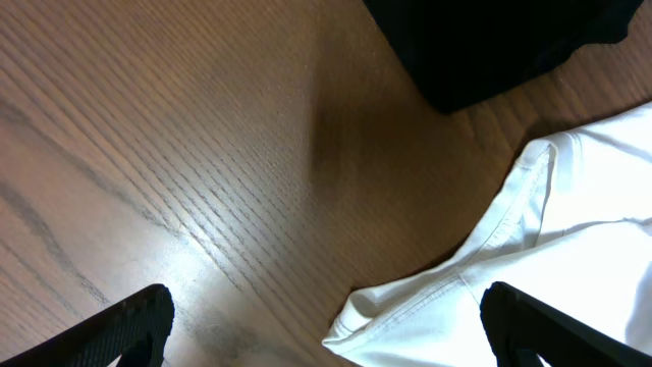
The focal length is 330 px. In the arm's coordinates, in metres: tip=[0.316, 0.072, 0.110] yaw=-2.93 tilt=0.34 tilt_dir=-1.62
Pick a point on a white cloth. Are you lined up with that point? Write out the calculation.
White cloth: pixel (560, 240)
Where the gripper would land: (309, 212)
Error right in the image ≈ 0.167 m
Error up in the image ≈ -0.017 m
Image right, in the arm's axes = (cos(yaw), sin(yaw)) = (cos(-2.93), sin(-2.93)) = (-0.978, -0.210)
Image up, in the arm's axes = (-sin(yaw), cos(yaw)) = (0.210, -0.978)
Move = error right × image right + error up × image up = 0.167 × (-0.978, -0.210) + (-0.017) × (0.210, -0.978) = (-0.167, -0.018) m
Target = tip + move = (0.316, 0.072) + (-0.167, -0.018) = (0.149, 0.054) m
Distance to move = √((-0.167)² + (-0.018)²) = 0.168 m
Lined up (within 0.02 m)? 0.168 ≥ 0.02, so no
